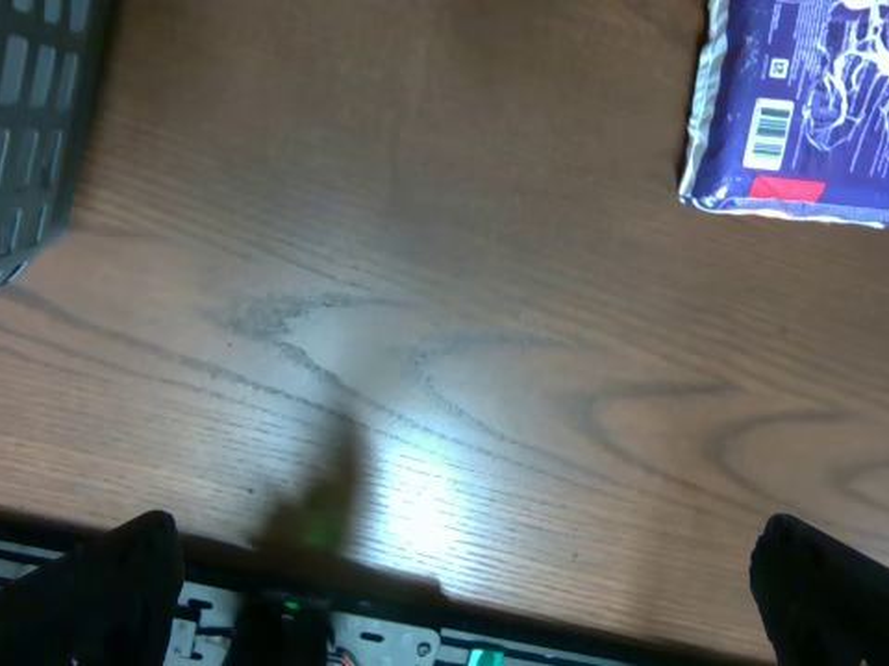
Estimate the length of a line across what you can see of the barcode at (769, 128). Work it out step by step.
Real span ~ 3.3 cm
Opposite edges: (761, 169), (775, 100)
Span in pixels = sqrt((775 - 761)**2 + (169 - 100)**2) = 70 px
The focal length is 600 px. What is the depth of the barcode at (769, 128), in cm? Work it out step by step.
Distance from the camera = focal length * real span / span in pixels = 600 * 3.3 / 70 = 28.3 cm
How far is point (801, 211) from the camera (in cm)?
30.4
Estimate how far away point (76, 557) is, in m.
0.073
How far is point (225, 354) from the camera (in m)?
0.360
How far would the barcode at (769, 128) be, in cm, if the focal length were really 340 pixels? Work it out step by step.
Distance from the camera = focal length * real span / span in pixels = 340 * 3.3 / 70 = 16.0 cm
